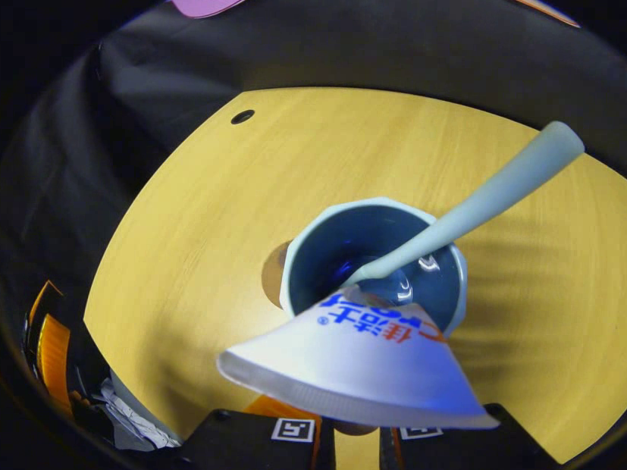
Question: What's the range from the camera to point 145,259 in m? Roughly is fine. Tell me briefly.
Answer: Somewhere near 0.30 metres.

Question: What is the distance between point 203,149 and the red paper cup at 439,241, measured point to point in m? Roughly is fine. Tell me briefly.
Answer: There isn't a red paper cup in this view.

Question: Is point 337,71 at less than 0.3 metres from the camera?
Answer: nope

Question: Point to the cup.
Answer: 303,263

